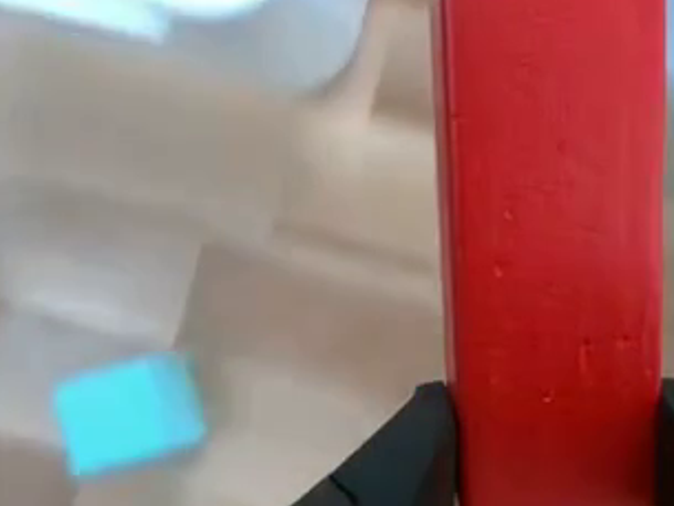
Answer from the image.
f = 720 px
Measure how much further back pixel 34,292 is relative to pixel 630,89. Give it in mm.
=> 185 millimeters
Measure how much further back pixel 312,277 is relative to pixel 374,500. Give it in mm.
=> 181 millimeters
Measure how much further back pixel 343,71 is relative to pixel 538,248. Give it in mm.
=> 168 millimeters
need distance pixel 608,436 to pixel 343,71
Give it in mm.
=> 192 millimeters
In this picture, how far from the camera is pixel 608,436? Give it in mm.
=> 91 millimeters
